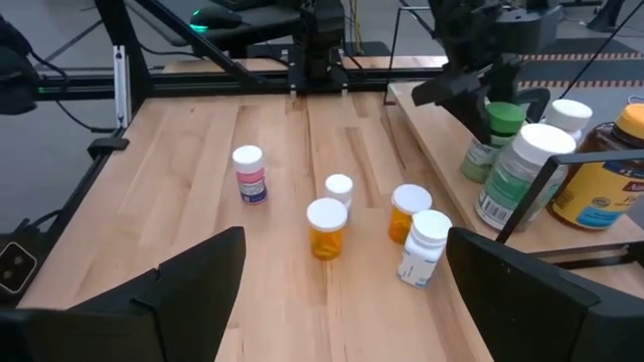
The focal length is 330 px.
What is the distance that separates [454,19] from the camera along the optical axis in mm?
351

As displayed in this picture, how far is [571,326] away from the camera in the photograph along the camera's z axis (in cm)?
6.1

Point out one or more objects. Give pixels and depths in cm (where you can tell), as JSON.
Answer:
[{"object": "shelf", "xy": [444, 172], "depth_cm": 45.3}, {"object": "green bottle", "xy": [496, 141]}, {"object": "clear white-capped bottle", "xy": [521, 176]}]

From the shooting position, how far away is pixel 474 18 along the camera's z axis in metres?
0.340

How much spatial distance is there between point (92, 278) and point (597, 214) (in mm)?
574

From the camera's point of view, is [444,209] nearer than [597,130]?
No

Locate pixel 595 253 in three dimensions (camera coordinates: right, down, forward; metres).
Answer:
(0.338, 0.086, 0.397)

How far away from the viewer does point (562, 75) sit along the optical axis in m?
2.658

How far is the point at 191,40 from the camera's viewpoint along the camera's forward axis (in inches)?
23.90

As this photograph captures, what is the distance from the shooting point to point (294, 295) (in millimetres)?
366

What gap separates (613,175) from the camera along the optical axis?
32.4cm

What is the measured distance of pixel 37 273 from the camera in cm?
37.9

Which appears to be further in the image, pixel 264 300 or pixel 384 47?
pixel 384 47

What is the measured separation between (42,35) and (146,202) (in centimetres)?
369.7

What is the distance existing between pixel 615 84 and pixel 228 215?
3.323 m

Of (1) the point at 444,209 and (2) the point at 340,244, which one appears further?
(1) the point at 444,209

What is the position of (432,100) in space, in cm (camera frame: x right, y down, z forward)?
(12.2, -9.1, 35.5)

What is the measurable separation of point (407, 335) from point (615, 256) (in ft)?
0.957
